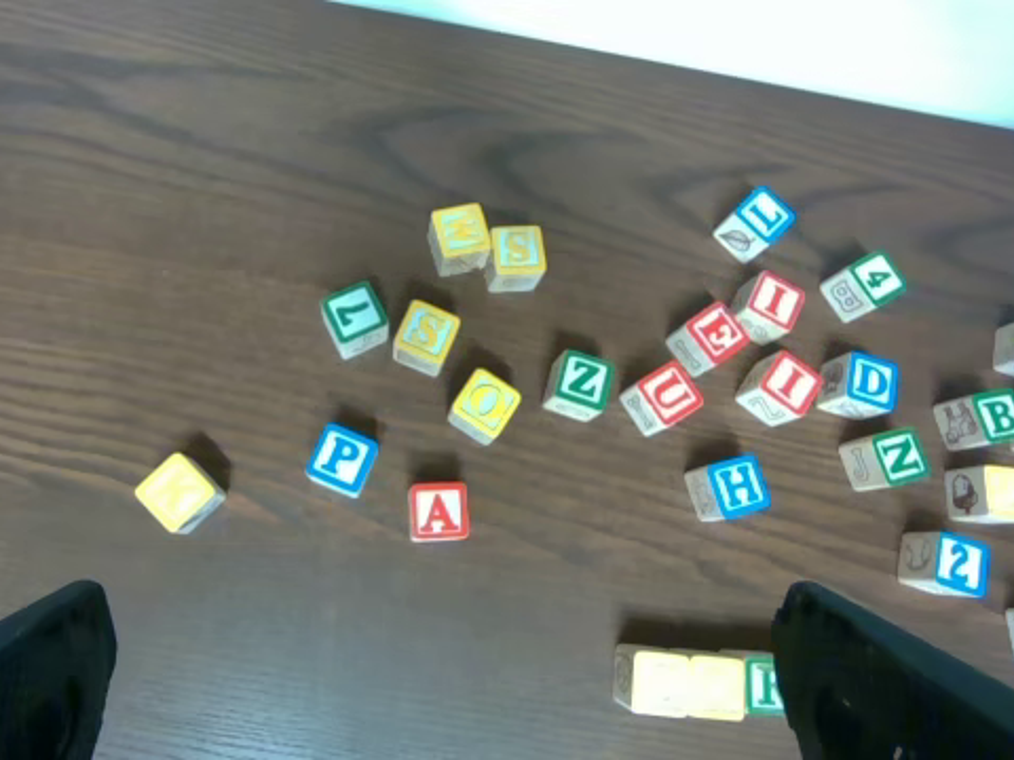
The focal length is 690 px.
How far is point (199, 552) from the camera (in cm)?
37.3
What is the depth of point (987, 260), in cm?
46.6
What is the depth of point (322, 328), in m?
0.411
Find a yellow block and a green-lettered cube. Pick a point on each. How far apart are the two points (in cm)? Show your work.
Yellow block: at (717, 672), depth ≈ 35.2 cm
Green-lettered cube: at (581, 372), depth ≈ 38.7 cm
Gap across the image ≈ 16.8 cm
Depth gap = 38.7 − 35.2 = 3.5 cm
Total distance = √(gap across the image² + depth gap²) = √(16.8² + 3.5²) = 17.2 cm
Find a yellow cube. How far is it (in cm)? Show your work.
Location: (182, 495)
Edge pixels: (154, 470), (202, 518)
Apparent size = √((202 − 154)² + (518 − 470)²) = 68 px
True size ≈ 3.5 cm
Depth = focal length × true size / apparent size = 690 × 3.5 / 68 = 35.5 cm
